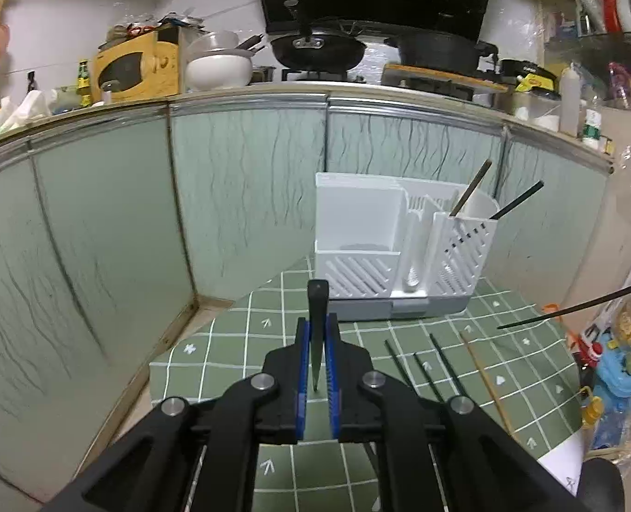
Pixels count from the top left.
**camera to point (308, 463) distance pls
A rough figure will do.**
That's 0.21 meters.

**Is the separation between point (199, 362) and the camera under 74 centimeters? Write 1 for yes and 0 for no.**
1

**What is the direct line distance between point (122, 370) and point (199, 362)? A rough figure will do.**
About 0.51 meters, straight-line.

